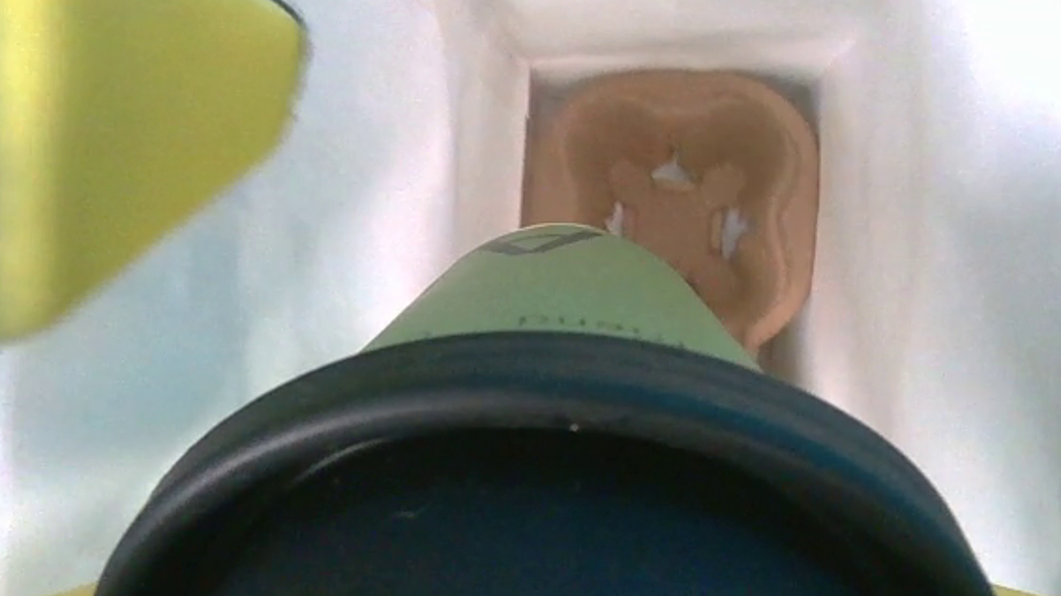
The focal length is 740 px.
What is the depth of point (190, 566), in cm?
6.1
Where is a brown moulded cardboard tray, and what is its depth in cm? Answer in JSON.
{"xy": [679, 188], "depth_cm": 28.6}
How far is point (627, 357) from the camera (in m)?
0.06
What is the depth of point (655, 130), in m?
0.27
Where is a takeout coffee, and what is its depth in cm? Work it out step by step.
Location: (544, 433)
Edge pixels: (150, 496), (941, 496)
Span in pixels = 941 - 150 = 791 px
True span ≈ 6.3 cm
Distance from the camera = focal length × true span / span in pixels = 740 × 6.3 / 791 = 5.9 cm
